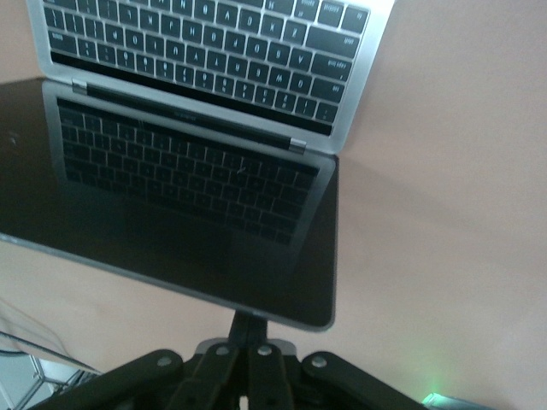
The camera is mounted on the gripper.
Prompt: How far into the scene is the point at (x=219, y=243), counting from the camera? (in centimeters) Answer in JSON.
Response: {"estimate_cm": 16.6}

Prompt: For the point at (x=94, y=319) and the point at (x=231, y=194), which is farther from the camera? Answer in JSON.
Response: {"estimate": "point at (x=94, y=319)"}

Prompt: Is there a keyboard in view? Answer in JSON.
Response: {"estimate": true}

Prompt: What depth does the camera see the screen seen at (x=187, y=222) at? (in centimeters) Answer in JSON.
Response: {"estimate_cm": 17.5}

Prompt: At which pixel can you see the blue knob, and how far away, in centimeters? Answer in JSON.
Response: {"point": null, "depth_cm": null}

